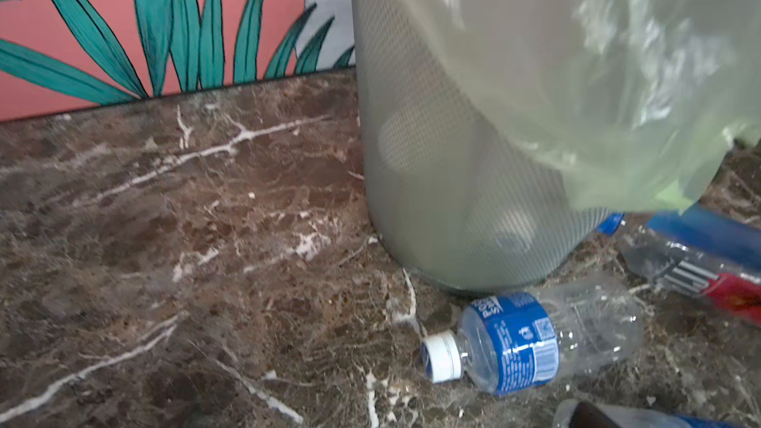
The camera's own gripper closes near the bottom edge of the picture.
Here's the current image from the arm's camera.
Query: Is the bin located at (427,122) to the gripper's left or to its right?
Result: Right
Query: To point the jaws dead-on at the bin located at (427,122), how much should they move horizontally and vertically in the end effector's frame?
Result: 1.0 inches to the right / 1.5 inches up
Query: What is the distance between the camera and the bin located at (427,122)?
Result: 7.9 inches
